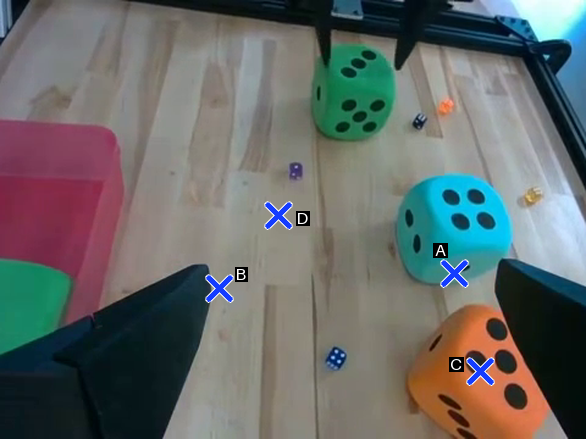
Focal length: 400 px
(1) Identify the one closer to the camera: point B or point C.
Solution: point C
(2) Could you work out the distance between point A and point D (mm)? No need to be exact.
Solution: 180
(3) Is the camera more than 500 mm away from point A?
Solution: No.
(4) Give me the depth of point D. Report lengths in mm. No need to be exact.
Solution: 407
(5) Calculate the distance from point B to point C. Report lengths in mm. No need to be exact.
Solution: 221
